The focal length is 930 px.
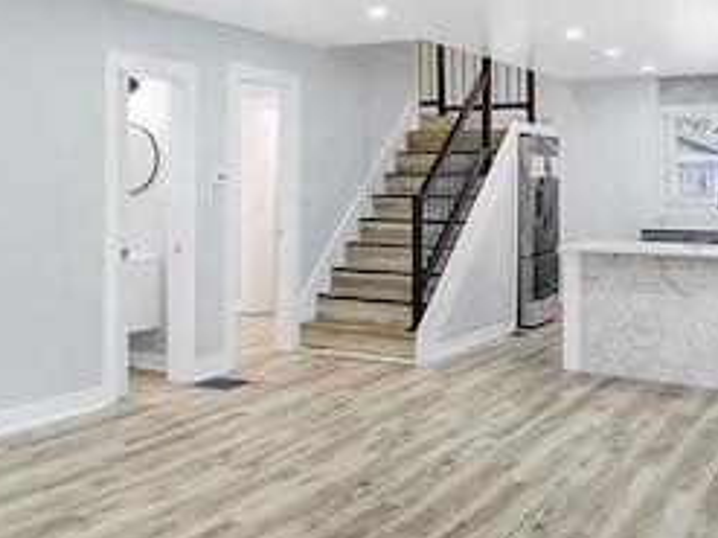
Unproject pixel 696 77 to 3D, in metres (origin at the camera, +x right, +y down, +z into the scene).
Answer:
(3.35, -2.00, 10.31)

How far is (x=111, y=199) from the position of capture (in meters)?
5.55

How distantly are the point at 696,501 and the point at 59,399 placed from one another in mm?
3257

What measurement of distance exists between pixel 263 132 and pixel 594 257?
13.8ft

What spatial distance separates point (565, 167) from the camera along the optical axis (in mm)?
10923

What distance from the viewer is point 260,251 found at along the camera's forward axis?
1015 centimetres

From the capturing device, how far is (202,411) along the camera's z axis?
5667 millimetres

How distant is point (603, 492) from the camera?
15.0ft

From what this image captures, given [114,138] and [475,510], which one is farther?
[114,138]

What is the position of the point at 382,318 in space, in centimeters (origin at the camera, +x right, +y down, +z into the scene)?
(14, 38, 774)

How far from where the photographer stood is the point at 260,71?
22.9 feet

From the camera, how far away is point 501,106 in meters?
9.84

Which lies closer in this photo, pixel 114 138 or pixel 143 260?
pixel 114 138

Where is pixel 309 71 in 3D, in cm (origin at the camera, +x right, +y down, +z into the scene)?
(-42, -163, 764)

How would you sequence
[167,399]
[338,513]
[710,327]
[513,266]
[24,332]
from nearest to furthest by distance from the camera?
1. [338,513]
2. [24,332]
3. [167,399]
4. [710,327]
5. [513,266]

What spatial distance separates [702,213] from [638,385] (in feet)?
13.1

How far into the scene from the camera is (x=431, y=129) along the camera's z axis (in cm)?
993

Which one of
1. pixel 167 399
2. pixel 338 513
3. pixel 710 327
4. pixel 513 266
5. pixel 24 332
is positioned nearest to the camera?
pixel 338 513

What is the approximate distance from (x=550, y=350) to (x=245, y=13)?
3.87 m

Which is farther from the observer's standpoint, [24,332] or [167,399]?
[167,399]

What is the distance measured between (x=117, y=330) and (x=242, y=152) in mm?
4743

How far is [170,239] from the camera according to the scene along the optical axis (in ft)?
21.1

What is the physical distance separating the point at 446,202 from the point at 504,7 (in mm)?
2682
